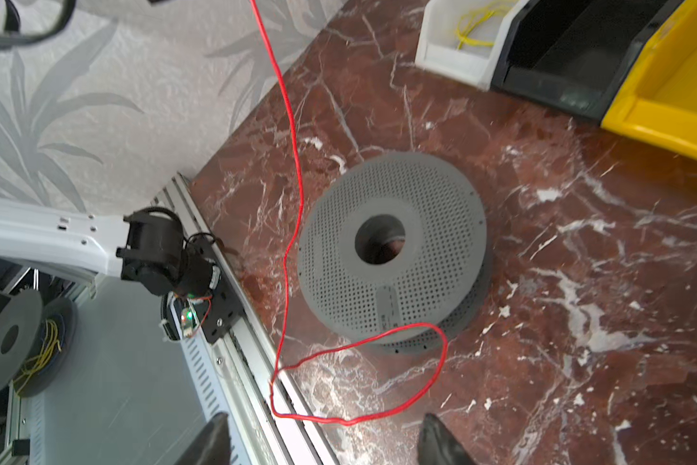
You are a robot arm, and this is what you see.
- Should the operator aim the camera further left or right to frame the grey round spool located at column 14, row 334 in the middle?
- left
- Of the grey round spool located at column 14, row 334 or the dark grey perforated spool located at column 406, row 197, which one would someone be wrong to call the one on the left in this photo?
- the dark grey perforated spool
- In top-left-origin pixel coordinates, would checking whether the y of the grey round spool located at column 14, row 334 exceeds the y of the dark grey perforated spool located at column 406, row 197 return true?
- yes
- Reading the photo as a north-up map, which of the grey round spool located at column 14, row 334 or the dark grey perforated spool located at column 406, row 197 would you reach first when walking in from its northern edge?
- the dark grey perforated spool
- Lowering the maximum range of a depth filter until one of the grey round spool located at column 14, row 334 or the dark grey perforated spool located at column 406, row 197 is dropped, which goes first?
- the grey round spool
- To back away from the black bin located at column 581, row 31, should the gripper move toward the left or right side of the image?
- left
